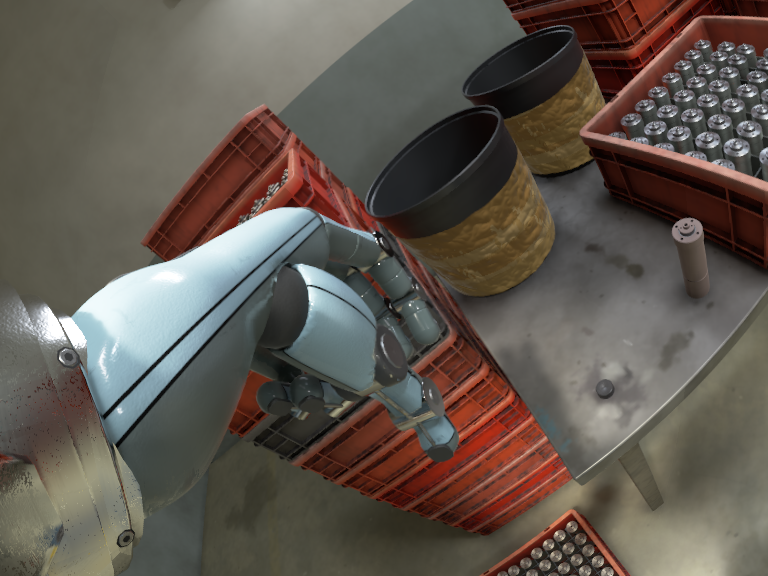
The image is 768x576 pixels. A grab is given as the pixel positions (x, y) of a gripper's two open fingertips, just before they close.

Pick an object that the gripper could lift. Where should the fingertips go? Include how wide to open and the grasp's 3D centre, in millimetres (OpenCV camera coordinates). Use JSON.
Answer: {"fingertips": [[666, 251], [714, 241]], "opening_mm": 54, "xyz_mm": [300, -40, 299]}

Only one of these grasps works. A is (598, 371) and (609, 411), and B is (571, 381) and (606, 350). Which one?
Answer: A

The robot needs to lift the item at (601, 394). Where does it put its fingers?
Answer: [[590, 399], [621, 380]]

